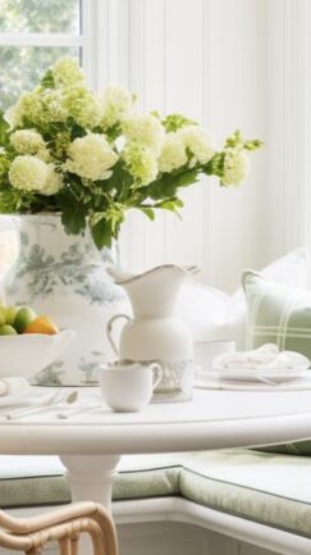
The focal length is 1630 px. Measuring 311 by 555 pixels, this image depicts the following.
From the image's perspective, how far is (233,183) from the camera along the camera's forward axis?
295 centimetres

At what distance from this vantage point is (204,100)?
4.45m

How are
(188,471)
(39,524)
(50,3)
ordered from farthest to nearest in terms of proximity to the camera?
(50,3), (188,471), (39,524)

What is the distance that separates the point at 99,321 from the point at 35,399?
0.34m

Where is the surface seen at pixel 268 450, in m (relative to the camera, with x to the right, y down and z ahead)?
(0.26, 0.41, 3.86)

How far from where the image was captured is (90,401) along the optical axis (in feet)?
8.74

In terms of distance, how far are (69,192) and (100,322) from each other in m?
0.24

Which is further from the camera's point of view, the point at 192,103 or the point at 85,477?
the point at 192,103

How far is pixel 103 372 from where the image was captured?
2546 millimetres

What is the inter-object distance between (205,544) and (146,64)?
4.21 feet

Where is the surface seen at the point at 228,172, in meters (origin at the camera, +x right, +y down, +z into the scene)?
(0.13, -0.19, 2.93)

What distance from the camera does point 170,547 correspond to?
3991 millimetres

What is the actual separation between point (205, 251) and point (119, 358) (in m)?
1.70

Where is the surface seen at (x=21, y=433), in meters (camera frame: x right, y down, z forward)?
(-0.20, 0.23, 2.38)

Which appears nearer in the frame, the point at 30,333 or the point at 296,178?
the point at 30,333

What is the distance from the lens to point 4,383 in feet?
8.43

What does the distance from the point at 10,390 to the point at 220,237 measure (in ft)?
6.42

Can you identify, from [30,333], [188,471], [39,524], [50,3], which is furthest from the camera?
[50,3]

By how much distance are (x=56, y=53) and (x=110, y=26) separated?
0.16 metres

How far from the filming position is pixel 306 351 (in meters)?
3.83

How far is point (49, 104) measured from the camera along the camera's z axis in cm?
292

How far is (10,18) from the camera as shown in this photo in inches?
172

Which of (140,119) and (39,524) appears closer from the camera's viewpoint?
(39,524)
